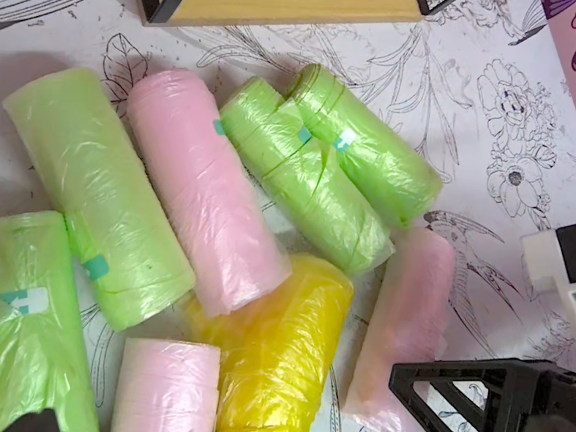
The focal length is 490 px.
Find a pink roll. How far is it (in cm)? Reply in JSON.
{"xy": [238, 257], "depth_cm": 29.0}
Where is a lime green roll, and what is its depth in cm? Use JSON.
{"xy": [399, 181], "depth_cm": 37.5}
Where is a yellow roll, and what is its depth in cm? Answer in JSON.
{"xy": [277, 340], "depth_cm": 29.1}
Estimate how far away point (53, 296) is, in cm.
23.2
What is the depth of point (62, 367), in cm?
22.6
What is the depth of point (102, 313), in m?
0.263
